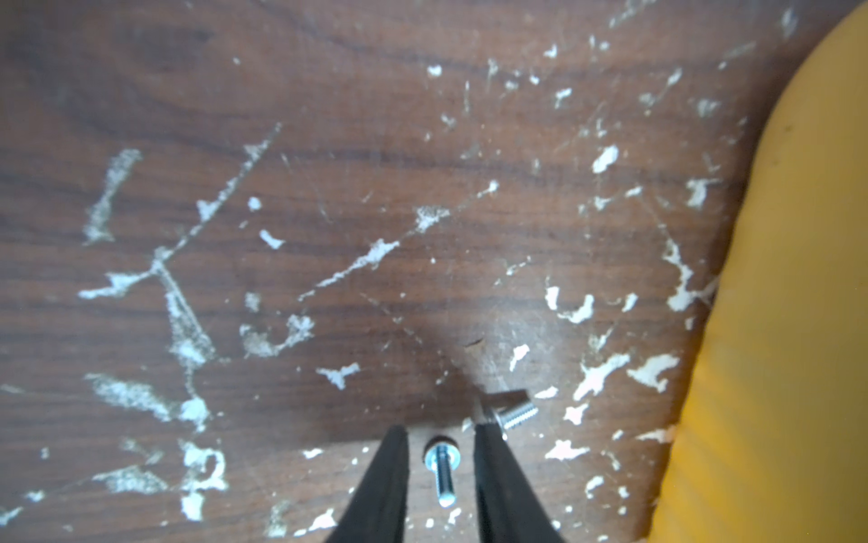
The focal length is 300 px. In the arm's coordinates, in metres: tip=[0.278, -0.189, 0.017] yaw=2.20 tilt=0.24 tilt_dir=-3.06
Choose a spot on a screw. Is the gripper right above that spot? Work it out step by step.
Screw: at (441, 459)
Where the gripper would land: (434, 423)
Error right in the image ≈ 0.002 m
Error up in the image ≈ -0.009 m
Image right, in the arm's axes = (cos(yaw), sin(yaw)) = (cos(2.20), sin(2.20)) = (-0.589, 0.808)
Image up, in the arm's axes = (-sin(yaw), cos(yaw)) = (-0.808, -0.589)
Move = error right × image right + error up × image up = 0.002 × (-0.589, 0.808) + (-0.009) × (-0.808, -0.589) = (0.006, 0.007) m
New position = tip + move = (0.278, -0.189) + (0.006, 0.007) = (0.284, -0.182) m
Distance to move = √(0.006² + 0.007²) = 0.009 m
Lined up (within 0.02 m)? 0.009 < 0.02, so yes
